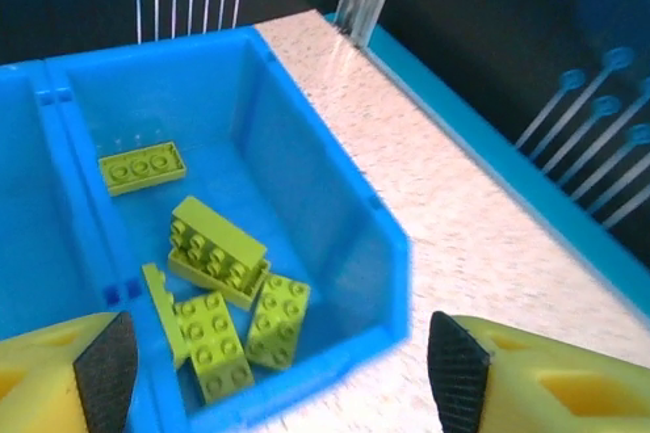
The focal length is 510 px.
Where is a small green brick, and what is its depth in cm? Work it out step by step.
Pixel: (221, 368)
Edge pixels: (191, 354), (238, 338)
Span in pixels = √((238 − 191)² + (354 − 338)²) = 50 px
True span ≈ 3.0 cm
Depth = focal length × true span ÷ span in pixels = 510 × 3.0 ÷ 50 = 30.6 cm
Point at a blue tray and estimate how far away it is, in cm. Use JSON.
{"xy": [265, 162], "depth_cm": 40.4}
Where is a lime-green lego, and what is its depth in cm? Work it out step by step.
Pixel: (282, 302)
Edge pixels: (265, 365), (290, 279)
Span in pixels = √((290 − 265)² + (365 − 279)²) = 90 px
True span ≈ 6.0 cm
Depth = focal length × true span ÷ span in pixels = 510 × 6.0 ÷ 90 = 34.0 cm
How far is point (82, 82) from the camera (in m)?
0.332
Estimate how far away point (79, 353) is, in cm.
7.3
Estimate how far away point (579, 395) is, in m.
0.070
